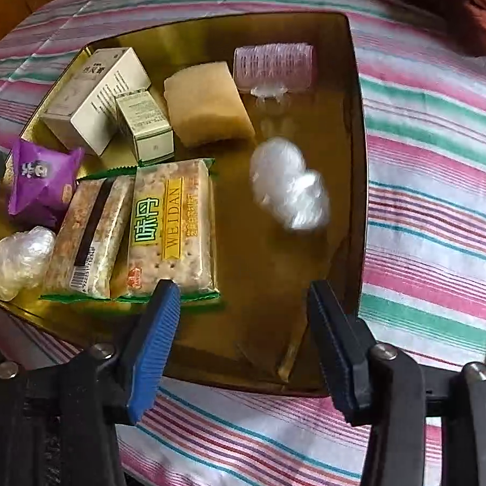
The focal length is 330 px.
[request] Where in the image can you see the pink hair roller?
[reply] [274, 63]
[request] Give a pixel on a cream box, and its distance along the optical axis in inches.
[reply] [96, 98], 10 in
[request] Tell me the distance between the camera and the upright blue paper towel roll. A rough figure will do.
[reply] No upright blue paper towel roll in view, so I can't say.
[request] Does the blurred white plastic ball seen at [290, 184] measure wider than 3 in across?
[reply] Nope.
